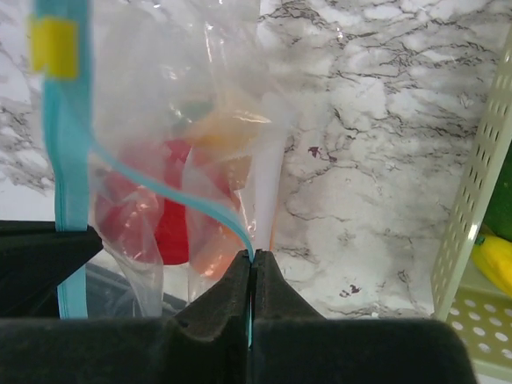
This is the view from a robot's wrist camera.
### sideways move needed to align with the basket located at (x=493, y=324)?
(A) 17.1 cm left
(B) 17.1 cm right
B

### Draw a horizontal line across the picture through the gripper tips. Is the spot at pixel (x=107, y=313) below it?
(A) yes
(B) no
A

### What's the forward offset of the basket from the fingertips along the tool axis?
1.8 cm

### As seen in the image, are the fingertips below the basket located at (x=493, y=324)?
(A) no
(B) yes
A

